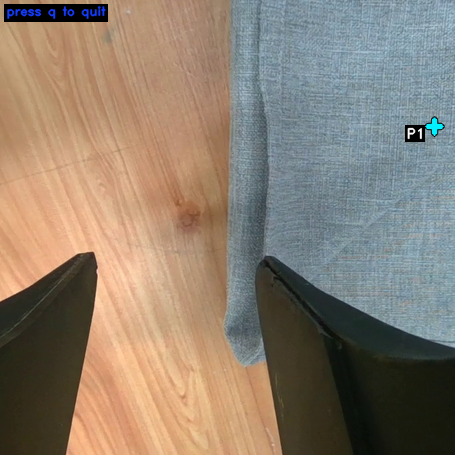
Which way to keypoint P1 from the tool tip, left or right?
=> Right.
